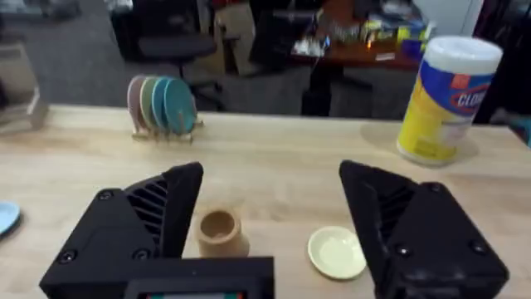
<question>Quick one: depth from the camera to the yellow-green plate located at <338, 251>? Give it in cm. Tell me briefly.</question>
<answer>Looks like 41.7 centimeters.</answer>
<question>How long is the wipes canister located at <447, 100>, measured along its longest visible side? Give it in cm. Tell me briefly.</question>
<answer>About 22.9 centimeters.</answer>
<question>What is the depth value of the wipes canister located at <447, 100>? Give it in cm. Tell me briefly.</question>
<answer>Around 49.4 centimeters.</answer>
